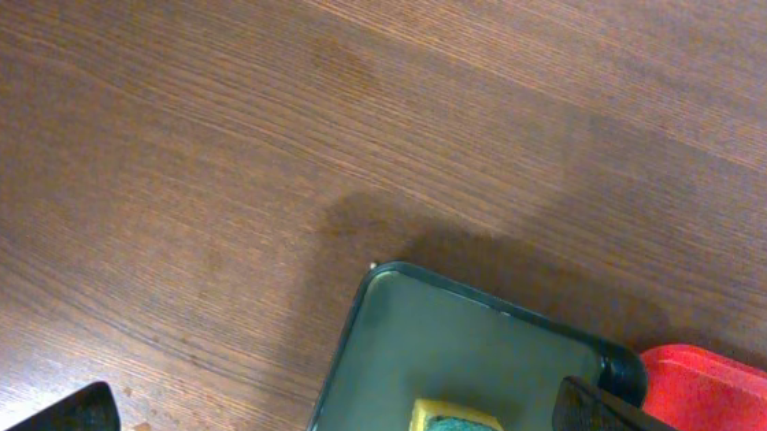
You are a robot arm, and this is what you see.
How much more must the gripper move forward for its fingers to be level with the red tray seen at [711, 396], in m? Digits only. 0.162
Would lining up on the red tray mean heading right? yes
